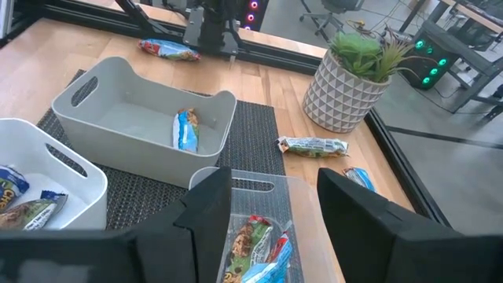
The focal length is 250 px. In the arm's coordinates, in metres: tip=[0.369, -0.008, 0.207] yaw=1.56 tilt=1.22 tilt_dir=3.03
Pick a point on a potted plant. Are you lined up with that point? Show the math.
Potted plant: pixel (358, 66)
Spot straight below the gripper: below the image
Offset right in the image ≈ 0.199 m
Offset up in the image ≈ 0.347 m
Image right, in the arm's axes = (cos(yaw), sin(yaw)) = (cos(1.56), sin(1.56)) = (0.011, 1.000)
Image up, in the arm's axes = (-sin(yaw), cos(yaw)) = (-1.000, 0.011)
Move = offset right × image right + offset up × image up = 0.199 × (0.011, 1.000) + 0.347 × (-1.000, 0.011) = (-0.345, 0.203) m
Target = tip + move = (0.369, -0.008) + (-0.345, 0.203) = (0.024, 0.195) m
Length of the move = √((-0.345)² + 0.203²) = 0.400 m
Lined up (within 0.02 m)? 0.400 ≥ 0.02, so no
